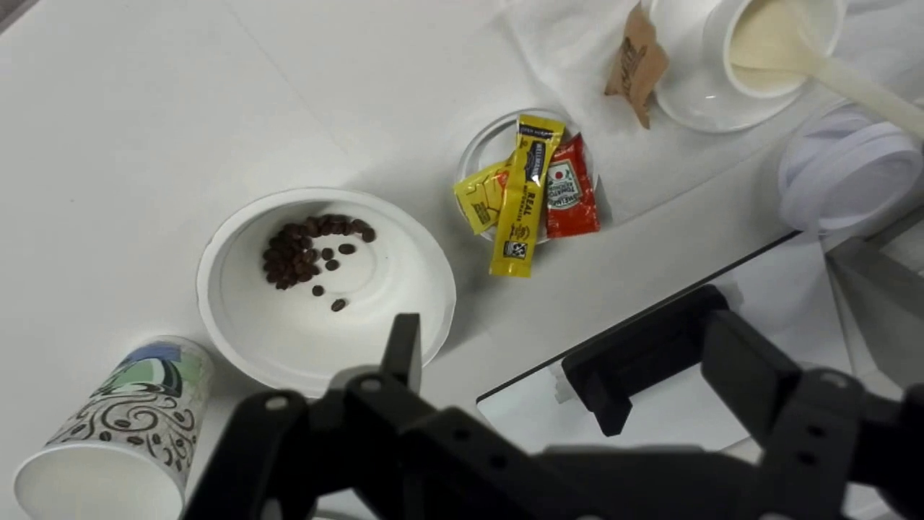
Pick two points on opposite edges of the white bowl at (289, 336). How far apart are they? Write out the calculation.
Real size ≈ 15.2 cm
Opposite edges: (204, 323), (441, 250)
Apparent size = √((441 - 204)² + (323 - 250)²) = 248 px
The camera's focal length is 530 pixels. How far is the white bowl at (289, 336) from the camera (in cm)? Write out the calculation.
Depth = focal length × real size / apparent size = 530 × 15.2 / 248 = 32.5 cm
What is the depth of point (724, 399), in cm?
14.9
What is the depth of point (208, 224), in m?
0.35
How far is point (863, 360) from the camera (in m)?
0.47
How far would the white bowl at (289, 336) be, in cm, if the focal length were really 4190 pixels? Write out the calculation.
Depth = focal length × real size / apparent size = 4190 × 15.2 / 248 = 256.8 cm
